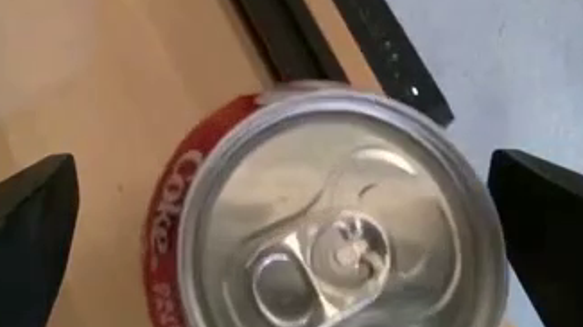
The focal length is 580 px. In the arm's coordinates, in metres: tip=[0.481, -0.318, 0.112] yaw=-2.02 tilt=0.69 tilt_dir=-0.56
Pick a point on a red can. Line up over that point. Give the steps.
Red can: pixel (325, 248)
Spot straight below the gripper: (285, 188)
Gap right in the picture: about 0.004 m
Gap up in the picture: about -0.011 m
Picture right, in the arm's axes = (cos(yaw), sin(yaw)) = (cos(-2.02), sin(-2.02)) = (-0.434, -0.901)
Picture up, in the arm's axes = (-sin(yaw), cos(yaw)) = (0.901, -0.434)
Move = gap right * picture right + gap up * picture up = 0.004 * (-0.434, -0.901) + (-0.011) * (0.901, -0.434) = (-0.012, 0.001) m
New position = tip + move = (0.481, -0.318) + (-0.012, 0.001) = (0.469, -0.317) m
Distance to move = sqrt((-0.012)^2 + 0.001^2) = 0.012 m
Lined up to begin with (within 0.02 m)? 0.012 < 0.02, so yes
